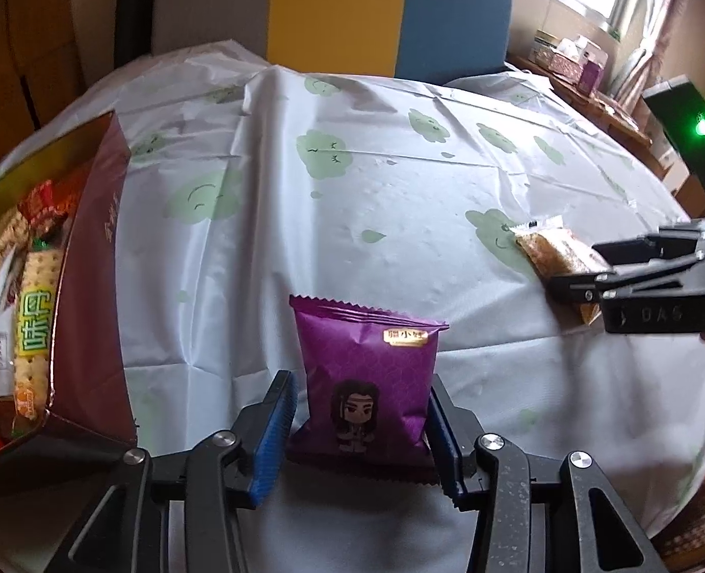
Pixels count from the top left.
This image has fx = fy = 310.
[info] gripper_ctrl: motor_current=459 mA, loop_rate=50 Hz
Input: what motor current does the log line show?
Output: 459 mA
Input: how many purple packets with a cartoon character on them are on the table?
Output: just one
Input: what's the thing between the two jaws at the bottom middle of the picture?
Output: a purple snack packet
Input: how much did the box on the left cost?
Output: can't tell from the photo
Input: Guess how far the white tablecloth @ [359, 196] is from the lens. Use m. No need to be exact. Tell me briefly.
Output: I'd estimate 0.19 meters.
